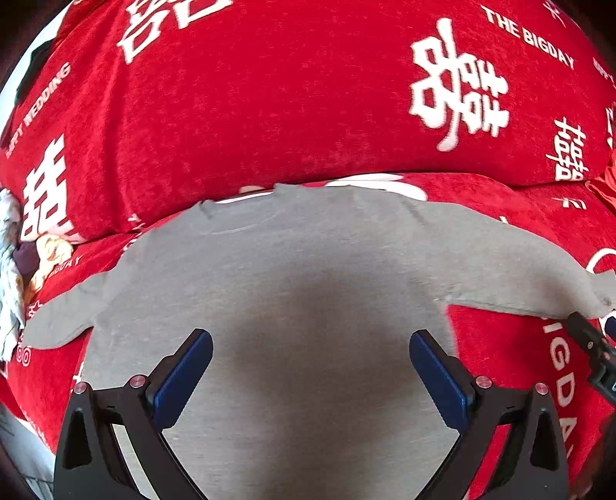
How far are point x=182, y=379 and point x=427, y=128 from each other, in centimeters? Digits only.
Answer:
35.7
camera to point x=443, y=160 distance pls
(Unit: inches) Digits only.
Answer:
11.8
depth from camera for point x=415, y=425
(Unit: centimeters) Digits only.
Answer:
12.0
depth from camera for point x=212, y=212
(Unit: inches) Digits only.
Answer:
13.1
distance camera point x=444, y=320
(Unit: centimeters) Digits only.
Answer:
15.3
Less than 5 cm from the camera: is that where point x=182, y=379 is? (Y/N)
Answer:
N
